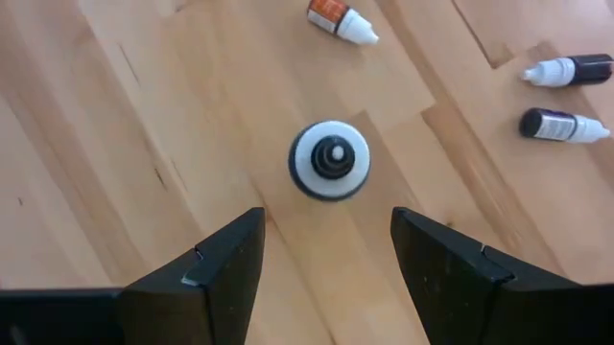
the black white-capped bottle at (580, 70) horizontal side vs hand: right
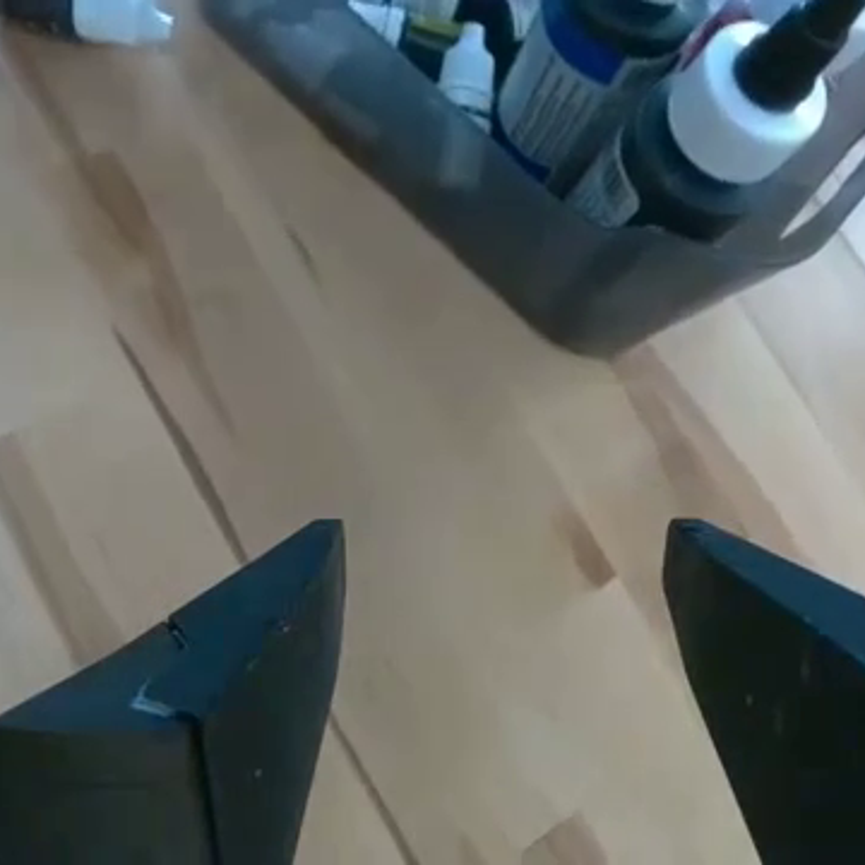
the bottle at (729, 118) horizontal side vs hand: right
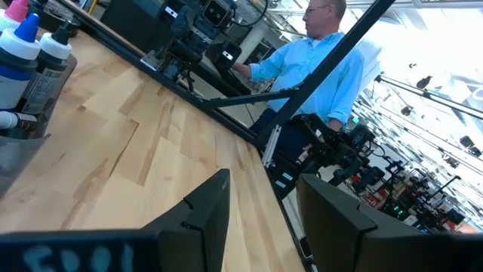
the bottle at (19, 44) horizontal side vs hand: left
